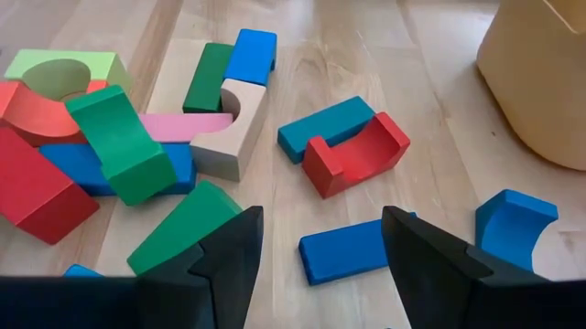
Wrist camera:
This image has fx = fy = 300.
State whether the red arch block located at (326,163) lies to the right or left of the green bar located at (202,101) as seen in the image.
(A) left
(B) right

B

To reach the green bar in this image, which way should the red arch block located at (326,163) go vertically?
(A) down
(B) up

B

